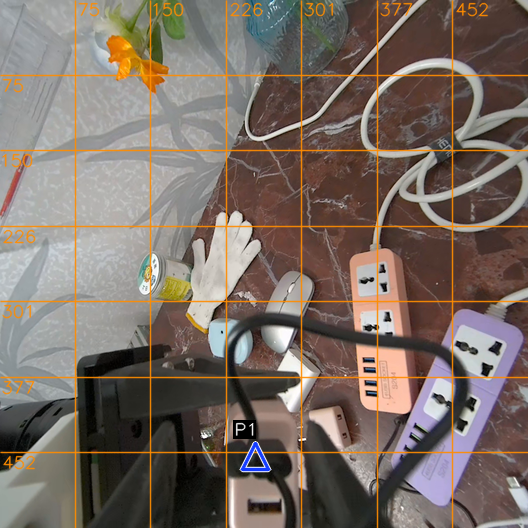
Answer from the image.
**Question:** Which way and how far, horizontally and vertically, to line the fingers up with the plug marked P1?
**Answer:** 0.6 centimetres right, then 1.5 centimetres down

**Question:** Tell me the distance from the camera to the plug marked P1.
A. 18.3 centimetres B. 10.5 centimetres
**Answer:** B

